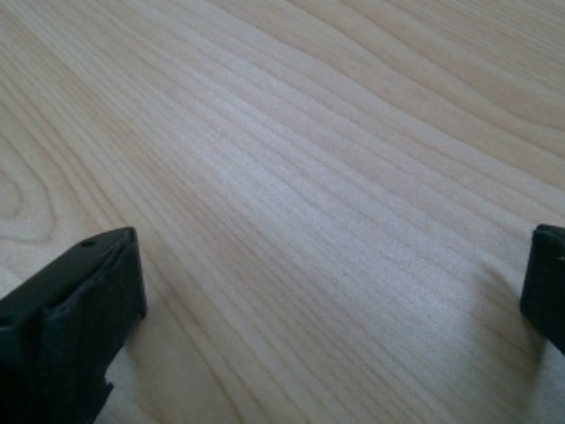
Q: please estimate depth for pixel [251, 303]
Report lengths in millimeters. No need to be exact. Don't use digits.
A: Ninety-seven millimetres
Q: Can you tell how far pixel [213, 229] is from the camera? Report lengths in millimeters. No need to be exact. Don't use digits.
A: One hundred six millimetres
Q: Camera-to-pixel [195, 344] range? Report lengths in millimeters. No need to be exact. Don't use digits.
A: Ninety-three millimetres
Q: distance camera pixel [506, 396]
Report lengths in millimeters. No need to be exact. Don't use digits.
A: Eighty-six millimetres
